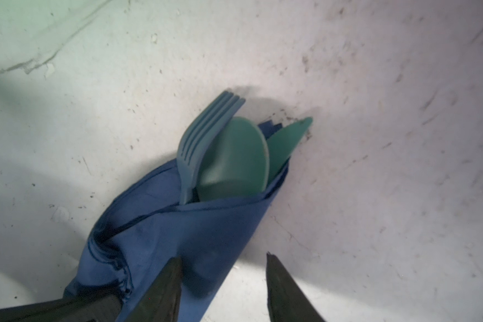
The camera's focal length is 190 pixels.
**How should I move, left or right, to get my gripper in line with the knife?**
right

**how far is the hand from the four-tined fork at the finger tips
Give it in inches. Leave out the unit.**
2.3

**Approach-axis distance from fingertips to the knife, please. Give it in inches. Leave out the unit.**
0.8

